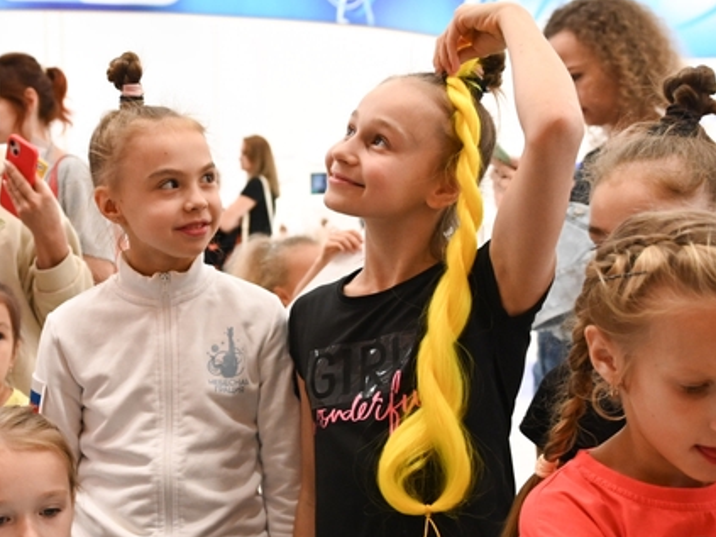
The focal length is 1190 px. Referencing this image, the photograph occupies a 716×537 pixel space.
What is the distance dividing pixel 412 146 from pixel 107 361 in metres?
0.68

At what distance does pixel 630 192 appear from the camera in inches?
74.7

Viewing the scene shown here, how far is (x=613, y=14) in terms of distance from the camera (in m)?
2.87

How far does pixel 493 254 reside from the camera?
74.1 inches

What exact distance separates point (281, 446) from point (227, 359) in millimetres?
185

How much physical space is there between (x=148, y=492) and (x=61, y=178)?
1660mm

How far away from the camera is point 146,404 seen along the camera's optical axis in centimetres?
212

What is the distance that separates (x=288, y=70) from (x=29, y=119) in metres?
4.39

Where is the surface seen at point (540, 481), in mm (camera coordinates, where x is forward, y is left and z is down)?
(1519, -234, 273)

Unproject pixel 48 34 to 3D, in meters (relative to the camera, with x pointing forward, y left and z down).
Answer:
(7.03, 1.83, -1.38)

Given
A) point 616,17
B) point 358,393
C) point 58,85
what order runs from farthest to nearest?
point 58,85, point 616,17, point 358,393

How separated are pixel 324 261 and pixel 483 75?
1.26 metres

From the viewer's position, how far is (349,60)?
863 cm

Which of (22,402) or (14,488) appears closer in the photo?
(14,488)

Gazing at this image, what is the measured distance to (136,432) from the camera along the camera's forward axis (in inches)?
83.2

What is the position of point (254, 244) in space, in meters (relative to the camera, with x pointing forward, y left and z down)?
(4.36, 0.38, -0.09)

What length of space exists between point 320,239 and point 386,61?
483 cm

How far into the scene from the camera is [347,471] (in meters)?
1.91

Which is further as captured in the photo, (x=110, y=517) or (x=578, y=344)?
(x=110, y=517)

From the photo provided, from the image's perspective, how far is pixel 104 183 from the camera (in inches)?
89.3

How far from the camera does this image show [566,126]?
1.73 metres

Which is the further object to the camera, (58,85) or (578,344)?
(58,85)

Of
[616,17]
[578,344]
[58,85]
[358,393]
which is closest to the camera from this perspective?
[578,344]
